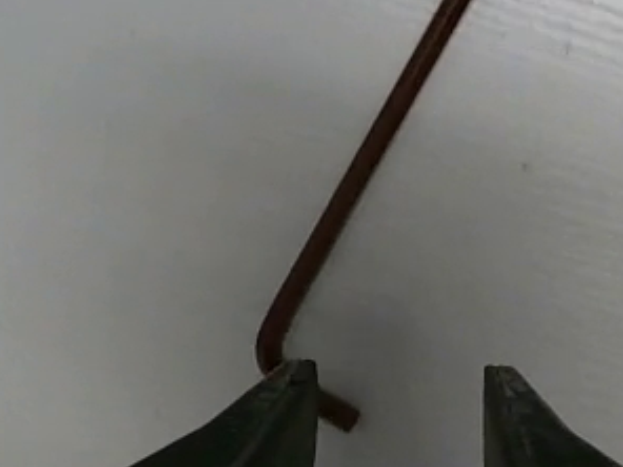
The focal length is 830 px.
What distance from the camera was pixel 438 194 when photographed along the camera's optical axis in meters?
0.204

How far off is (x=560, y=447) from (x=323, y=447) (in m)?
0.137

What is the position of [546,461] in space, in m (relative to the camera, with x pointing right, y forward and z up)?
(0.027, 0.091, -0.026)

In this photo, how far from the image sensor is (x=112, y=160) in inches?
8.75

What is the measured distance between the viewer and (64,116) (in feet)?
0.732

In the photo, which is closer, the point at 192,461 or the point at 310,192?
the point at 192,461

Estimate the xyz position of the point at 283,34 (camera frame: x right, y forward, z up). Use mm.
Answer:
(-6, 206, 48)

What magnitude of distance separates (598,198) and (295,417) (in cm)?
10.5

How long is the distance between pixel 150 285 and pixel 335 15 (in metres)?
0.086

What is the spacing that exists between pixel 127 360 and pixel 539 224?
0.386 ft

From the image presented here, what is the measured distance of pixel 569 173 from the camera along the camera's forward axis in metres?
0.196

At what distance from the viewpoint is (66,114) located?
22.3cm

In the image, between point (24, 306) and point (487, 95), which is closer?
point (487, 95)

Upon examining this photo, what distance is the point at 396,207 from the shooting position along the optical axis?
0.208m

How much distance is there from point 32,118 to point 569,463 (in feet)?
0.578

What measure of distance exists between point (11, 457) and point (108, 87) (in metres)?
0.112

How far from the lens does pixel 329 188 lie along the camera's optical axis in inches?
8.29

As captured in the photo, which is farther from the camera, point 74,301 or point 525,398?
point 74,301

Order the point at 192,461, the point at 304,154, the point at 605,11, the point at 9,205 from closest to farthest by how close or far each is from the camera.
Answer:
the point at 192,461
the point at 605,11
the point at 304,154
the point at 9,205

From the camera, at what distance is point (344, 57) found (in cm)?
20.3

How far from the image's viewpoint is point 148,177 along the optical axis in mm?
221

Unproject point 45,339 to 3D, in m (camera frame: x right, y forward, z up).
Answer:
(-0.073, 0.238, -0.030)

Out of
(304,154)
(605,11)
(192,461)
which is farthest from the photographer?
(304,154)
